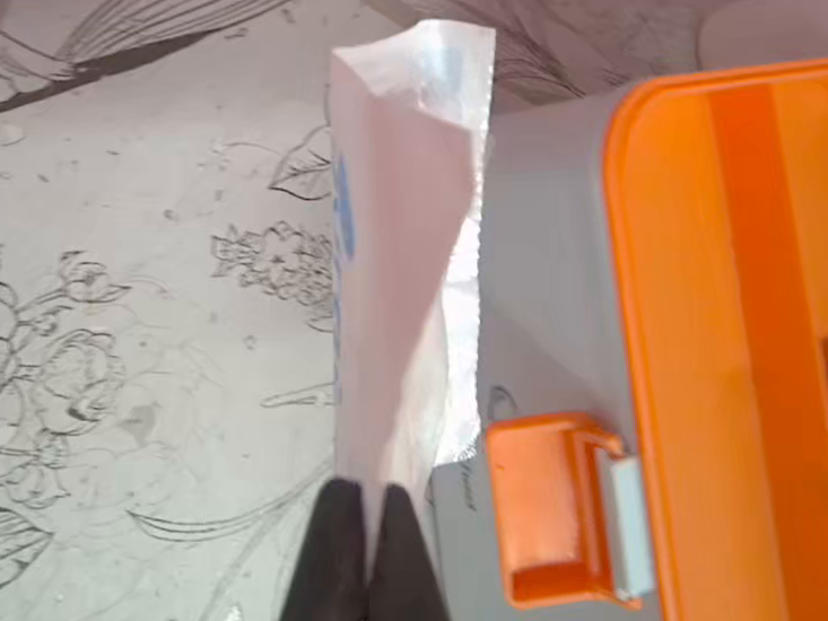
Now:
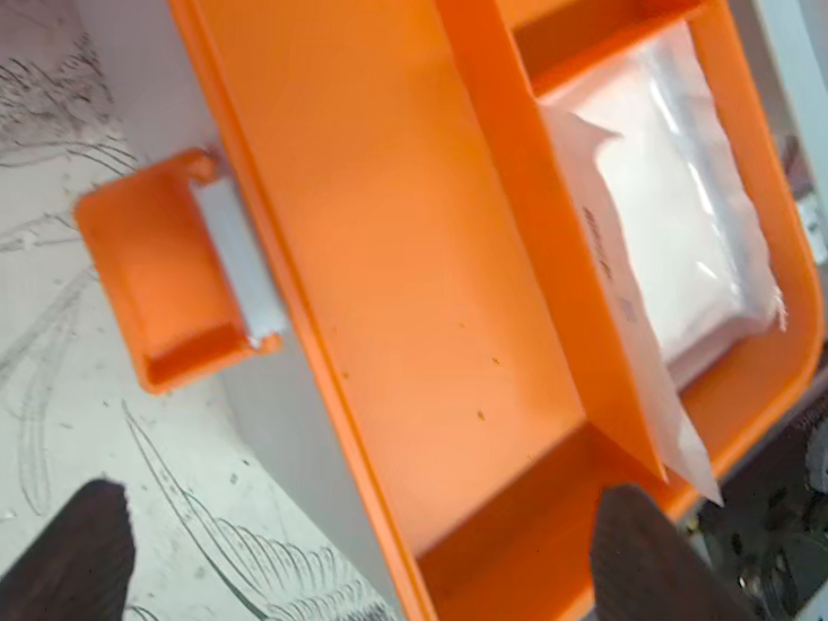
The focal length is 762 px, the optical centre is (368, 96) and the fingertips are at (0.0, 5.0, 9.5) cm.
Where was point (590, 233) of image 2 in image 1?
out of view
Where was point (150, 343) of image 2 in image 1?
[513, 561]
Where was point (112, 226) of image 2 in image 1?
[513, 462]
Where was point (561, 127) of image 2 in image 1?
out of view
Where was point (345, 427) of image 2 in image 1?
out of view
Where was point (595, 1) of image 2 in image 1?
out of view
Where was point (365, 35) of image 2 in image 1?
[698, 338]
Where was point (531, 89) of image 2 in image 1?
out of view
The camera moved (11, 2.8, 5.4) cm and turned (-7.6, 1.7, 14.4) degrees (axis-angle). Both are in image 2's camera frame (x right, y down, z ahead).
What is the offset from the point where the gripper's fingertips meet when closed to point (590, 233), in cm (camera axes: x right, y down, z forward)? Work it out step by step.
Same point in image 1: out of view, so can't triangulate
Depth: about 19.5 cm
Right of the camera: about 5.7 cm
Down from the camera: about 3.3 cm
From the fingertips = (right, down, depth) - fingertips = (5.7, 3.3, 19.5) - (0.0, 5.0, 9.5) = (5.7, -1.7, 10.0) cm
If I closed now, would that point be between the fingertips? no
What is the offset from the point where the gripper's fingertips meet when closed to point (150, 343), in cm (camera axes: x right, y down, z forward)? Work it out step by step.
Same point in image 1: (513, 561)
Lens distortion: small
Without the rotation = (513, 561) rotated by (7.6, -1.7, -14.4) degrees = (572, 387)
Disparity in x = 572 - 150 = 422 px
Pixels from centre = 572 - 368 = 204 px
Depth = (focal length * move right - pixels from centre * move ahead) / disparity = (762 * 11 - 204 * 5.4) / 422 = (8382 - 1101.6) / 422 = 7280.4 / 422 = 17.3 cm
Right of the camera: about -4.9 cm
Down from the camera: about 5.3 cm
From the fingertips = (right, down, depth) - fingertips = (-4.9, 5.3, 17.3) - (0.0, 5.0, 9.5) = (-4.9, 0.3, 7.8) cm
If I closed now, would that point be between the fingertips? no
